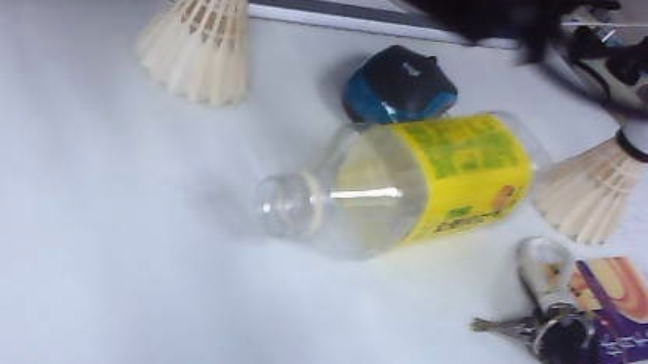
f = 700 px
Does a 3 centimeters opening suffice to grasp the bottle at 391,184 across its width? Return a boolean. False
